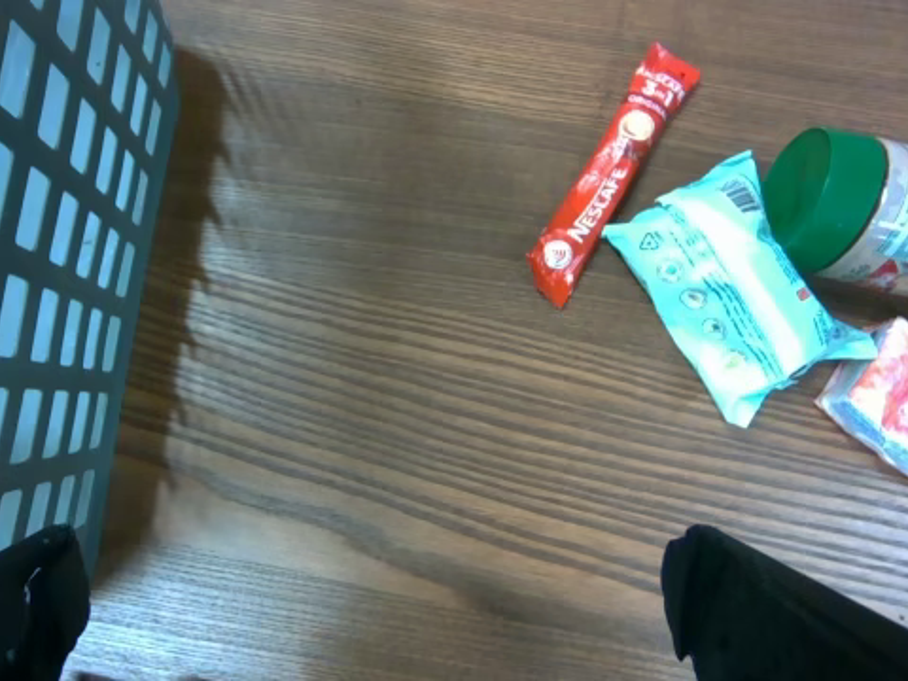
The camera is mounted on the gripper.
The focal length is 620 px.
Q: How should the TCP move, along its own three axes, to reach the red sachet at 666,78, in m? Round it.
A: Shift 0.15 metres right, 0.05 metres up and 0.29 metres forward.
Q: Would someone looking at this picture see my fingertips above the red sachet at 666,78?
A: No.
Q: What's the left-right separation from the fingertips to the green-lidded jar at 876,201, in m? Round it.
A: Roughly 0.22 metres right.
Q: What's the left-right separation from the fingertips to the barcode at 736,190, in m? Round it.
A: Roughly 0.17 metres right.
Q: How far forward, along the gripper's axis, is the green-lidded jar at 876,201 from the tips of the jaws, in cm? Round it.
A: Estimated 20 centimetres.
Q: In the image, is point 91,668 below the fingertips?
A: Yes.
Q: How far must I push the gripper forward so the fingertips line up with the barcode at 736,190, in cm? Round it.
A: Around 23 centimetres forward.
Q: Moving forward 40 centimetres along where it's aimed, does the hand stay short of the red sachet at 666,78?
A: no
